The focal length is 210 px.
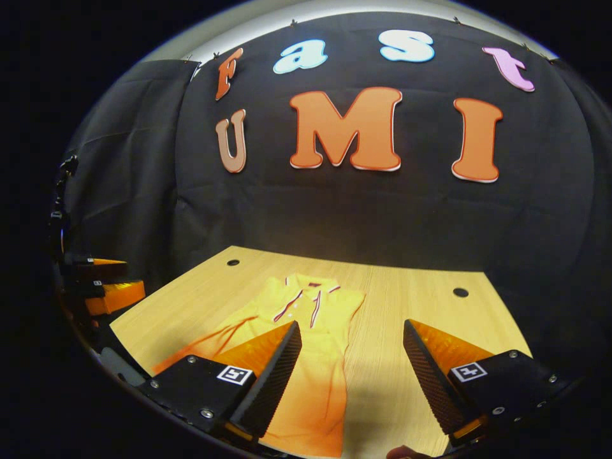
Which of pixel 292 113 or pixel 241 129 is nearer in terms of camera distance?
pixel 292 113

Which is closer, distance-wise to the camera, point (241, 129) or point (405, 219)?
point (405, 219)

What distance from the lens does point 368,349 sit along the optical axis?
1.051ft

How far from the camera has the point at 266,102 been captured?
62.1 centimetres

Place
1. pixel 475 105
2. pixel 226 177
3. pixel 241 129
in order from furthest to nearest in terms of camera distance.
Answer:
pixel 226 177 > pixel 241 129 > pixel 475 105

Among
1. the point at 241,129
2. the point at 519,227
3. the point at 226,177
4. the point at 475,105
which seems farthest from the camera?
the point at 226,177

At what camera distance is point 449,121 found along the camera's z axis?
0.398 meters

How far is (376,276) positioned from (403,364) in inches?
14.65

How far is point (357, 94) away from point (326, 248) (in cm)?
62.0

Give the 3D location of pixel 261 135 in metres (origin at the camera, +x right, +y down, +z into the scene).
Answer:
(-0.184, -0.392, 0.679)

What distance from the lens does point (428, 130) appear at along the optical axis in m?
0.439

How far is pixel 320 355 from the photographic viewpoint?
31.3 centimetres

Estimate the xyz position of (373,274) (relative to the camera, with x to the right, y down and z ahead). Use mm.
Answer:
(219, 170, 634)

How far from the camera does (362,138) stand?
1.750ft

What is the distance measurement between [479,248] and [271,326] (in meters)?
0.685

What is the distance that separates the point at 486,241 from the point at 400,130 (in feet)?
1.633

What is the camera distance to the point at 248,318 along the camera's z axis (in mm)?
421

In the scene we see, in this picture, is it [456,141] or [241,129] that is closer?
[456,141]

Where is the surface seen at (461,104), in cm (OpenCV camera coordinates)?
(41.8, -43.0, 35.1)

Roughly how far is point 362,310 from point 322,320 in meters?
0.108

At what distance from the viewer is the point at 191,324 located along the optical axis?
1.309ft

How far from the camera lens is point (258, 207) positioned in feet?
2.654
